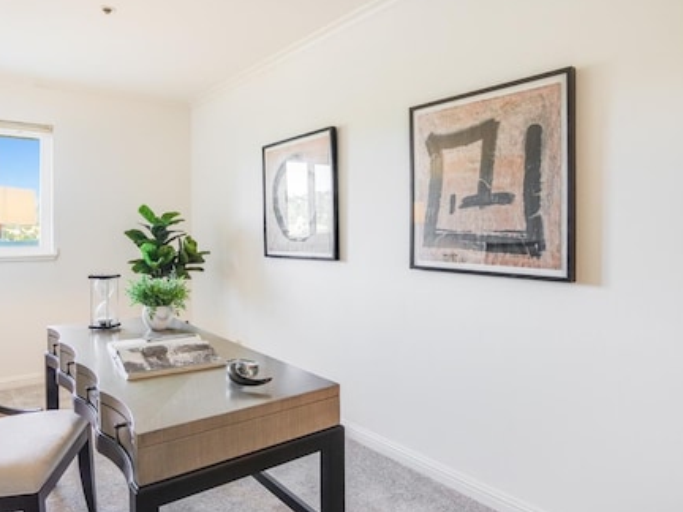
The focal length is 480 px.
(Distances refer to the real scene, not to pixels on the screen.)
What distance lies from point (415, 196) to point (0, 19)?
254cm

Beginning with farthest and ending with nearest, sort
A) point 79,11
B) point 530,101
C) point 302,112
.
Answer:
1. point 302,112
2. point 79,11
3. point 530,101

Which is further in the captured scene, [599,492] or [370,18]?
[370,18]

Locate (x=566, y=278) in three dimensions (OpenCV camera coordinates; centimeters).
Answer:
(84, 8, 185)

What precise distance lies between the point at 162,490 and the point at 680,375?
63.3 inches

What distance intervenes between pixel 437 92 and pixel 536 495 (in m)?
1.79

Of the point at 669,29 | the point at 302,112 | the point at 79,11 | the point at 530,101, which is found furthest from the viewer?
the point at 302,112

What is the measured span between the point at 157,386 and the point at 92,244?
119 inches

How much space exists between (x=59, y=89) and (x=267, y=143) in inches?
73.8

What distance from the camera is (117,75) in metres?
3.55

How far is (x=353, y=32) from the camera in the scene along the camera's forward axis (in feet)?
8.90

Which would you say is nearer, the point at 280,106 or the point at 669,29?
the point at 669,29

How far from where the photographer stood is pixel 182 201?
175 inches

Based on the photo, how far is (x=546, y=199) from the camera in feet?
6.16

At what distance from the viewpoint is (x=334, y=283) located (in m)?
2.95

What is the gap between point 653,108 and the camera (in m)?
1.65

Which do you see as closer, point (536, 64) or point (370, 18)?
point (536, 64)

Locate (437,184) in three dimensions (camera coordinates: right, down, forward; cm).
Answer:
(44, -34, 226)

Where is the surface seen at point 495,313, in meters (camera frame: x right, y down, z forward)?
(0.66, 0.24, 2.12)

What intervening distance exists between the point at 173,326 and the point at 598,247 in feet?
5.86

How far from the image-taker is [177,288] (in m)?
2.07

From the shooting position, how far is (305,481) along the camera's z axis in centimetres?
237

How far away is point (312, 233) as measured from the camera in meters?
3.06
